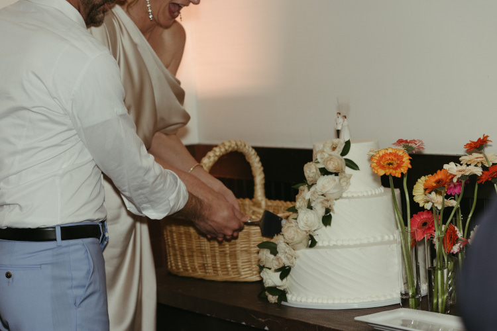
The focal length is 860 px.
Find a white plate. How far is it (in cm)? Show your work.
Pixel: (345, 305)
Opposite edges: (283, 304), (399, 302)
Size in pixels = √((399 - 283)² + (304 - 302)²) = 116 px
Actual size ≈ 27.5 cm
Depth = focal length · actual size / size in pixels = 860 · 27.5 / 116 = 203.9 cm
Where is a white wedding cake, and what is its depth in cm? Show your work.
Pixel: (352, 246)
Opposite edges: (333, 307), (377, 141)
Size in pixels = √((377 - 333)² + (307 - 141)²) = 172 px
Actual size ≈ 40.8 cm
Depth = focal length · actual size / size in pixels = 860 · 40.8 / 172 = 204.0 cm
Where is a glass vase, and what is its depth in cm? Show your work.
Pixel: (409, 271)
Opposite edges: (406, 228), (411, 308)
Size in pixels = √((411 - 406)² + (308 - 228)²) = 80 px
Actual size ≈ 18.4 cm
Depth = focal length · actual size / size in pixels = 860 · 18.4 / 80 = 197.8 cm
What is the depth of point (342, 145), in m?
2.05
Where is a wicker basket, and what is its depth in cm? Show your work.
Pixel: (224, 253)
Opposite edges: (197, 277), (260, 160)
Size in pixels = √((260 - 197)² + (277 - 160)²) = 133 px
Actual size ≈ 37.3 cm
Depth = focal length · actual size / size in pixels = 860 · 37.3 / 133 = 241.2 cm
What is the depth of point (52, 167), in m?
1.76
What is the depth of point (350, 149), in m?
2.07
